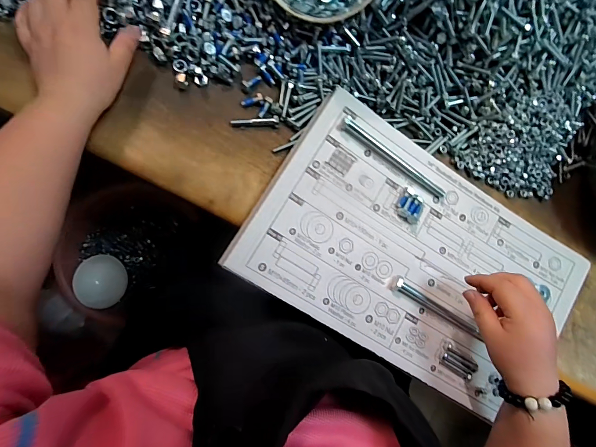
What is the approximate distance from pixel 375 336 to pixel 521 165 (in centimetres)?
29.5

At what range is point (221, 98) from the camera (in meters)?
0.400

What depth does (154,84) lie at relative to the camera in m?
0.393

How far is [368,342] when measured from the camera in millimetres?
363

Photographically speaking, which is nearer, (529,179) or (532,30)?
(532,30)

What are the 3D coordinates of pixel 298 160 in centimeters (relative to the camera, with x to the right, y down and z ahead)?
(0.2, -6.9, 36.6)

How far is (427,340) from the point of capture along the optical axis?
37.2cm

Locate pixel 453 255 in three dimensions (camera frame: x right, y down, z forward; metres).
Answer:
(0.192, 0.040, 0.388)

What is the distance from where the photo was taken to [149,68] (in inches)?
15.45

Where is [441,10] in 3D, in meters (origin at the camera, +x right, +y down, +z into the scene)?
(0.162, -0.239, 0.367)

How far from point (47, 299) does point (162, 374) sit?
965mm

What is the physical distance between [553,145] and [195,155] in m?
0.457

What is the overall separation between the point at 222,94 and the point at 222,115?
0.085ft

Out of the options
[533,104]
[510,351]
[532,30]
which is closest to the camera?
[510,351]

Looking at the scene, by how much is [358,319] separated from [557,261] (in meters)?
0.273

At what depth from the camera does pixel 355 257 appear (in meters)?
0.372

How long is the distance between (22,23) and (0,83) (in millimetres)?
71

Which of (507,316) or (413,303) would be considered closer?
(507,316)

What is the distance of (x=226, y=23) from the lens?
398 mm

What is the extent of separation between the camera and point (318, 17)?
365 millimetres

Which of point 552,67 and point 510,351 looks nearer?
point 510,351

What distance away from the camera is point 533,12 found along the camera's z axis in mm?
355

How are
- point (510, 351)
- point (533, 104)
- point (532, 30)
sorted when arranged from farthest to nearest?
1. point (533, 104)
2. point (532, 30)
3. point (510, 351)
